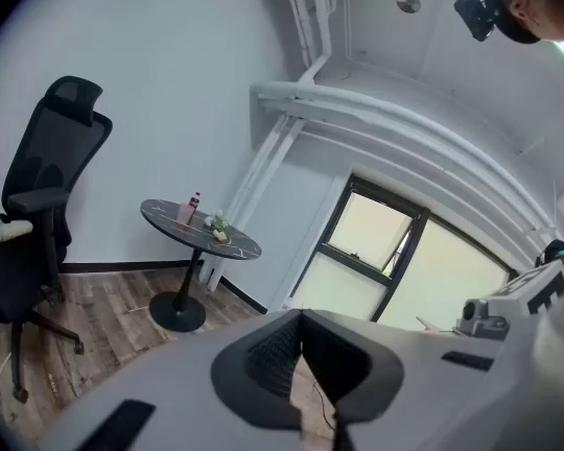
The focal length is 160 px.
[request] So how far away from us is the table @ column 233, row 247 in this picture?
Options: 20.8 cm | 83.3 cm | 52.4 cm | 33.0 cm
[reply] 83.3 cm
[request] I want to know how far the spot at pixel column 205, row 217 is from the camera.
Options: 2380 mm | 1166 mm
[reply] 1166 mm
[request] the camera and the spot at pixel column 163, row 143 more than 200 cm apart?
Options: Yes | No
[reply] No
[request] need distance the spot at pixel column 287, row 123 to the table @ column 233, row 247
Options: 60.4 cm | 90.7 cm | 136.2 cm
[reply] 136.2 cm
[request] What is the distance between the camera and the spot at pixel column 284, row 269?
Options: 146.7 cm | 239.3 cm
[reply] 146.7 cm
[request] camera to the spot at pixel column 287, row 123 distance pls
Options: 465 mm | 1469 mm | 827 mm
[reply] 1469 mm
